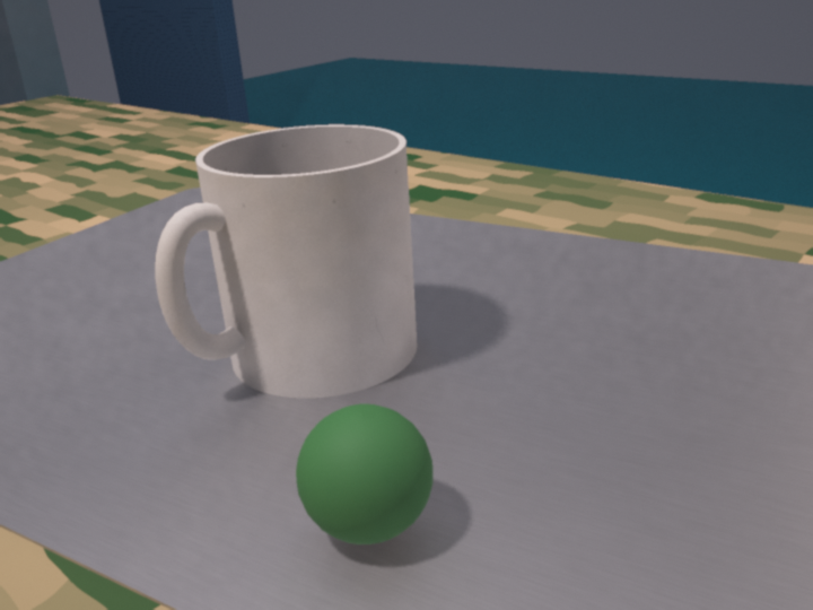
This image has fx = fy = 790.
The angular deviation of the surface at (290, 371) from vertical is 0 degrees.
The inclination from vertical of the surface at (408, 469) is 27 degrees.
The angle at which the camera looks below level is 25 degrees.
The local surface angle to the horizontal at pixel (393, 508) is 89 degrees.
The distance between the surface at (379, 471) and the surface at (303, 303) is 9.7 centimetres.
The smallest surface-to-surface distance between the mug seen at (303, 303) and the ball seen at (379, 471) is 5.9 centimetres.
